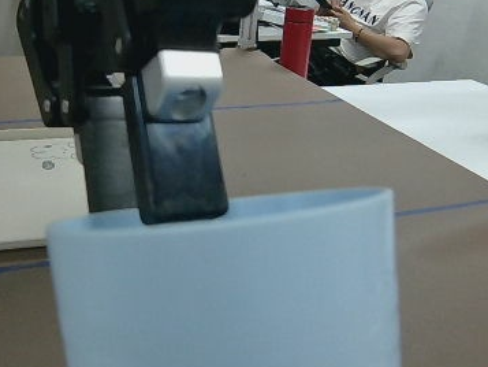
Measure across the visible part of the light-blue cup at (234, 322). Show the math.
Actual span ≈ 7.5 cm
Opposite edges: (62, 332), (396, 314)
Span in the image = √((396 − 62)² + (332 − 314)²) = 334 px
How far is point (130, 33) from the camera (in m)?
0.157
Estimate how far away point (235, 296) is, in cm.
12.1
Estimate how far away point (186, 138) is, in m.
0.152
